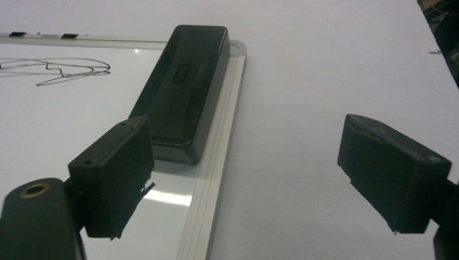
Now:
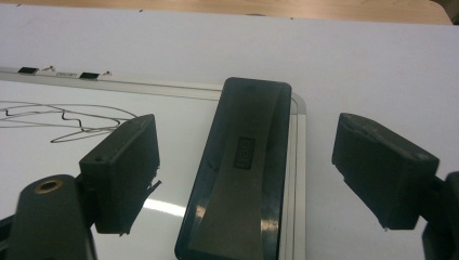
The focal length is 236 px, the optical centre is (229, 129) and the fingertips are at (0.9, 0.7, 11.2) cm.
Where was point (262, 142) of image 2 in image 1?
[196, 67]
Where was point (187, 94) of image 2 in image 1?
[149, 46]
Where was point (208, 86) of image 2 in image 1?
[166, 40]
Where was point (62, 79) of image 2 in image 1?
[46, 40]
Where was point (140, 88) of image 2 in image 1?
[111, 43]
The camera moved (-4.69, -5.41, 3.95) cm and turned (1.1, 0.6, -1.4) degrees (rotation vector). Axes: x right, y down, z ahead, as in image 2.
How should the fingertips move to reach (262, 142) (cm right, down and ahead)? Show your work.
In image 1: (196, 67)
Lens distortion: small
Without the rotation = (196, 67) rotated by (-1.1, -0.6, 1.4) degrees = (195, 71)
Parallax in y = 71 - 142 = -71 px
Pixels from centre = 71 - 129 = -58 px
Depth = (focal length · move down - pixels from centre · move ahead) / parallax = (236 · (-5.41) - (-58) · 3.95) / (-71) = (-1276.76 - (-229.1)) / (-71) = -1047.66 / (-71) = 14.8 cm
Right of the camera = (x - centre x) · depth / focal length = (262 - 229) · 14.8 / 236 = 2.1 cm
Down from the camera = (y - centre y) · depth / focal length = (142 - 129) · 14.8 / 236 = 0.8 cm
From the fingertips = (right, down, depth) - fingertips = (2.1, 0.8, 14.8) - (0.9, 0.7, 11.2) = (1.2, 0.1, 3.6) cm
Between the fingers? no
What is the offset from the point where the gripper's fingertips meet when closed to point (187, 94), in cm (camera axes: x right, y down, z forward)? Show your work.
In image 1: (149, 46)
Lens distortion: small
Without the rotation = (149, 46) rotated by (-1.1, -0.6, 1.4) degrees = (149, 49)
Parallax in y = 49 - 94 = -45 px
Pixels from centre = 49 - 129 = -80 px
Depth = (focal length · move down - pixels from centre · move ahead) / parallax = (236 · (-5.41) - (-80) · 3.95) / (-45) = (-1276.76 - (-316)) / (-45) = -960.76 / (-45) = 21.4 cm
Right of the camera = (x - centre x) · depth / focal length = (187 - 229) · 21.4 / 236 = -3.8 cm
Down from the camera = (y - centre y) · depth / focal length = (94 - 129) · 21.4 / 236 = -3.2 cm
From the fingertips = (right, down, depth) - fingertips = (-3.8, -3.2, 21.4) - (0.9, 0.7, 11.2) = (-4.7, -3.9, 10.2) cm
Between the fingers? no
